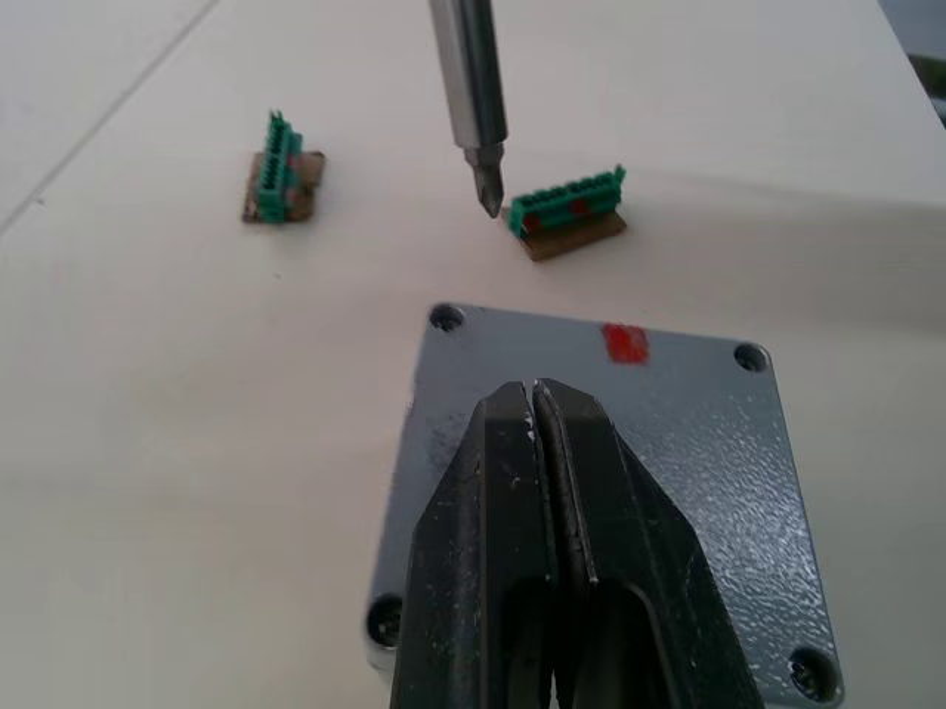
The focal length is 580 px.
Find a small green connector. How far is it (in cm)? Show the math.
Position in the image: (550, 207)
Edges: (507, 221), (620, 186)
Size in pixels = sqrt((620 - 507)^2 + (221 - 186)^2) = 118 px
True size ≈ 4.1 cm
Distance = focal length * true size / size in pixels = 580 * 4.1 / 118 = 20.2 cm
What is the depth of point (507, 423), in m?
0.078
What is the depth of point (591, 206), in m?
0.196
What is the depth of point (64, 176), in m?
0.201
